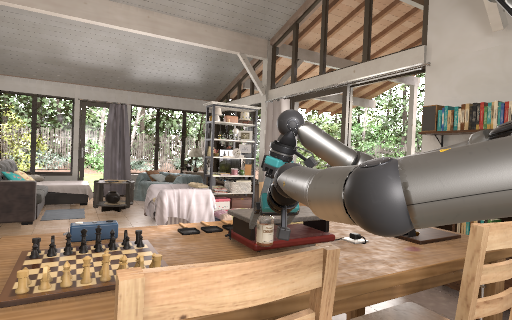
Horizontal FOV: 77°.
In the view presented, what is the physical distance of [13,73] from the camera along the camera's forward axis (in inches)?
249.83

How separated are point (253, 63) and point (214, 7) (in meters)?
1.745

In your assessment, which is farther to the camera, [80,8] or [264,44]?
[264,44]

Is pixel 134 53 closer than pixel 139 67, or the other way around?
pixel 134 53

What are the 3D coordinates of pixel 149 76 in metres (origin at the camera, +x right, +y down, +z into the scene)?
(-2.320, -1.819, 6.985)

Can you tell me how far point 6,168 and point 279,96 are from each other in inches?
187.30

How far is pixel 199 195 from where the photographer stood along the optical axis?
486.1cm

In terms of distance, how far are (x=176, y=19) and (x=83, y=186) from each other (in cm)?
358.4

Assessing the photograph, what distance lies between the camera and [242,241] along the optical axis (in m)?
1.248

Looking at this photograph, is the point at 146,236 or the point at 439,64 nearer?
the point at 146,236

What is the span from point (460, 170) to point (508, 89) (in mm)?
3231

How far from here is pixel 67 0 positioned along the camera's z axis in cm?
450.0

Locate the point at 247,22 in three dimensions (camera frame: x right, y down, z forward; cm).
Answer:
(-14.8, -239.0, 557.3)

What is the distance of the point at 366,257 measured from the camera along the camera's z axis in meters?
1.189

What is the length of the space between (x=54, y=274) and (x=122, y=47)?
231.38 inches

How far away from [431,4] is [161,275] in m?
3.985

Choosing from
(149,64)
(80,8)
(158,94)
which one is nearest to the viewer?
(80,8)

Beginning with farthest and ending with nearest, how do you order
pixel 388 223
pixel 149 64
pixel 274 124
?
1. pixel 149 64
2. pixel 274 124
3. pixel 388 223

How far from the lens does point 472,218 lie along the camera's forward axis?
312mm

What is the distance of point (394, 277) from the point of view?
1033 millimetres

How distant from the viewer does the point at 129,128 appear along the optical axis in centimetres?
753.7

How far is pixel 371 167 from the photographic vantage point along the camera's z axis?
1.144 ft

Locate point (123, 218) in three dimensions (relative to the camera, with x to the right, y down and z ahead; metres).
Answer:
(-2.151, 0.950, 5.204)
